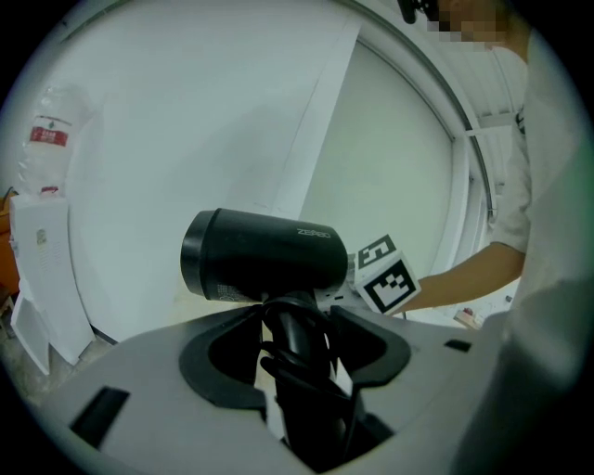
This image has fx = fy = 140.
What's farther from the viewpoint: the black hair dryer at column 264, row 256 or the spot at pixel column 249, row 211?
spot at pixel column 249, row 211
Let me know how far beyond the spot at pixel column 303, row 239 the spot at pixel column 321, row 109 sits along the viewing direction. Report lengths in mm.
286
Along the viewing direction, how far away is the spot at pixel column 188, row 143? Report lengths in mm.
319
Need depth of the spot at pixel column 299, row 262 from the camera. Report lengths in mm.
111
Depth reading at the spot at pixel column 244, row 226? Report lengths in mm.
111
Distance between the black hair dryer at column 264, row 256 and the spot at pixel column 338, row 285 please
Report lengths in mm.
71
Report the depth value at the spot at pixel column 338, row 285. Report lengths in mm.
122
